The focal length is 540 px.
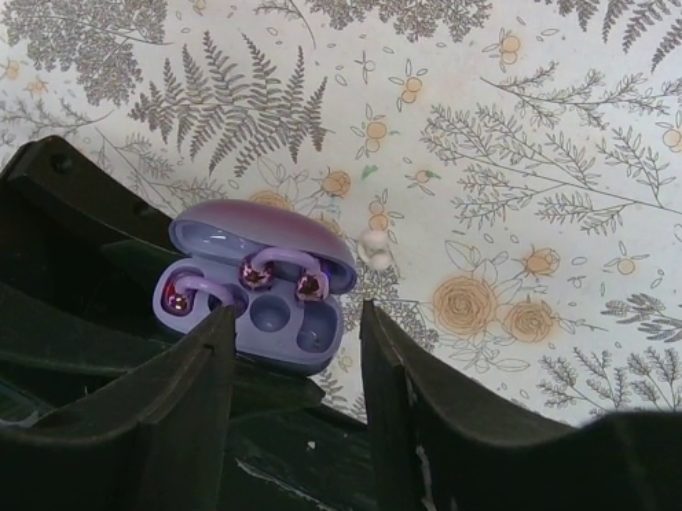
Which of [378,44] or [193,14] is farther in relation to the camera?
[193,14]

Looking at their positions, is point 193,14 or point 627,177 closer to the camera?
point 627,177

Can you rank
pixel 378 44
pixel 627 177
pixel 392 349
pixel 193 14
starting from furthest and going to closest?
pixel 193 14, pixel 378 44, pixel 627 177, pixel 392 349

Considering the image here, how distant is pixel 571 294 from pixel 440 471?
0.307m

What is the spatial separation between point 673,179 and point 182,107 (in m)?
0.321

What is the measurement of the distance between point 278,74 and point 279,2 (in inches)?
1.88

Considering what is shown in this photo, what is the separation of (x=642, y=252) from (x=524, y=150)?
91 mm

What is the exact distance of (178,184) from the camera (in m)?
0.400

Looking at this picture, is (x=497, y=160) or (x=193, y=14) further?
(x=193, y=14)

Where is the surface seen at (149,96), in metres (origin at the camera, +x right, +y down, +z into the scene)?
(-0.144, -0.119, 0.395)

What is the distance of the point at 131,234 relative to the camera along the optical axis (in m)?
0.187

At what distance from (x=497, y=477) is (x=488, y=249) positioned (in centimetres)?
31.3

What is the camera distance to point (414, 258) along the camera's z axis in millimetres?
364

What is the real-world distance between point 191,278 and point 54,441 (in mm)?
133

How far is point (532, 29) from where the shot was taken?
32.4 cm

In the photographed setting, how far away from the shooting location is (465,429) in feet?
0.227

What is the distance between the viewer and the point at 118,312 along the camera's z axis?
0.206 meters

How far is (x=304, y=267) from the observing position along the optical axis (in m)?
0.170

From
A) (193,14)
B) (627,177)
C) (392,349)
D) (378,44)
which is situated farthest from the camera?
(193,14)

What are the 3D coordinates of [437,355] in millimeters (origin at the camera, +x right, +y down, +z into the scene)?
(65, 67, 370)

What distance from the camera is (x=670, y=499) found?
0.033 meters

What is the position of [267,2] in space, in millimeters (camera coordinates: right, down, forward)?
(-50, -172, 361)

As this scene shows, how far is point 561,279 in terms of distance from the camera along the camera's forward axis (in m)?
0.343
